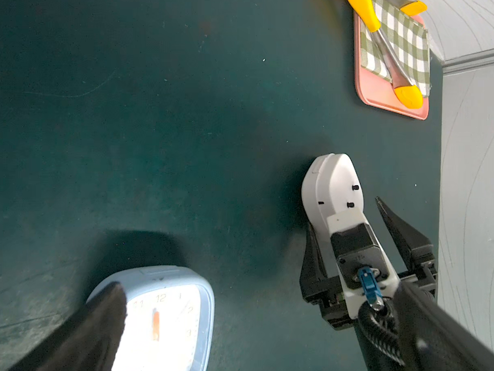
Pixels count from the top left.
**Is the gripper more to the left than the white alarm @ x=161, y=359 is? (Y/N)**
N

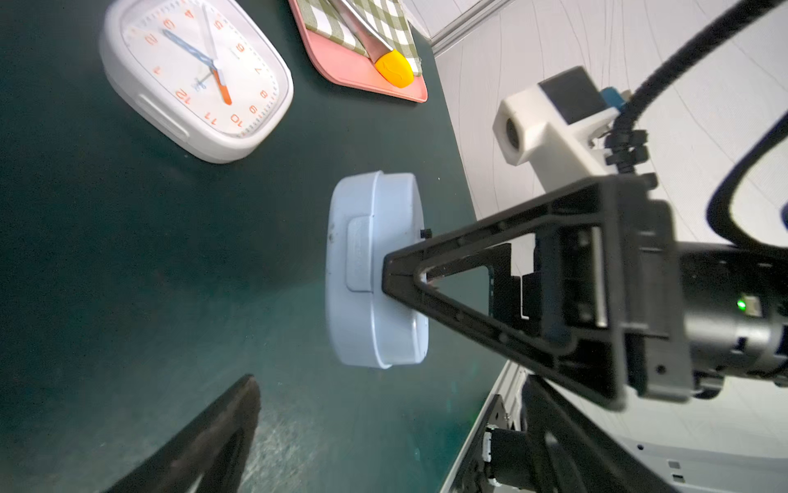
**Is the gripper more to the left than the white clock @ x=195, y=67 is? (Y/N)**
N

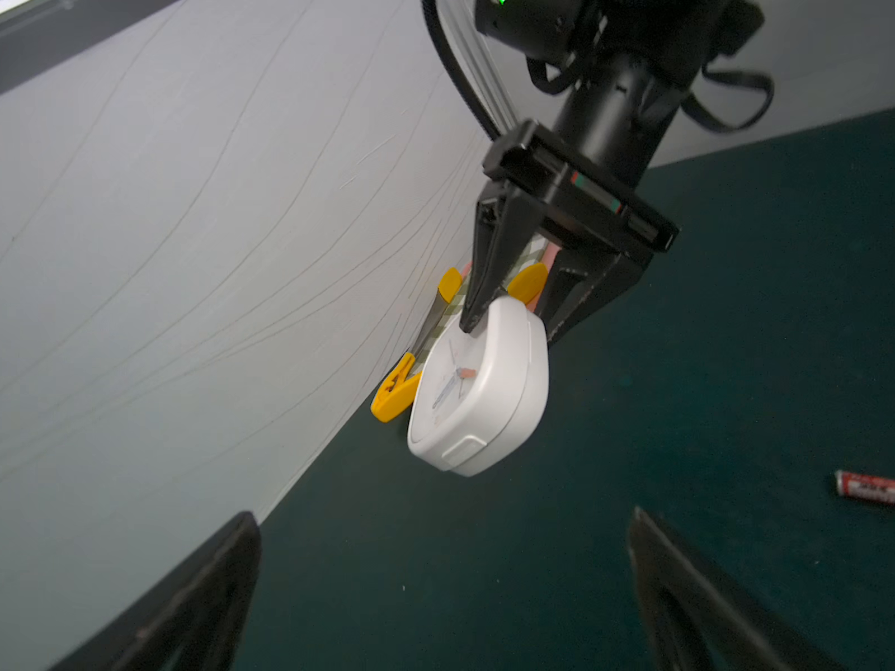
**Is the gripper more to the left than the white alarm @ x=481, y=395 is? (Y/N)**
Y

